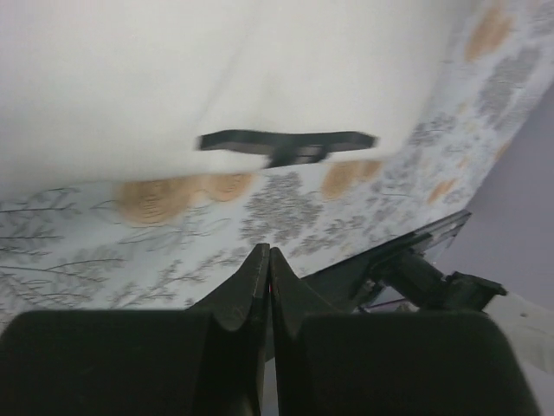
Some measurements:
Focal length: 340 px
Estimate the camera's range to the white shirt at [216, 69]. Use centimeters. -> 13.7 cm
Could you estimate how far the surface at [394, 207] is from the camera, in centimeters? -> 37.7 cm
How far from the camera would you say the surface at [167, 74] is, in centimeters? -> 12.5 cm
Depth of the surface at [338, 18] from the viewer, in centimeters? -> 16.4 cm
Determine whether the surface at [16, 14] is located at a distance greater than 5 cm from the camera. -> Yes
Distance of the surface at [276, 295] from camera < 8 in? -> Yes
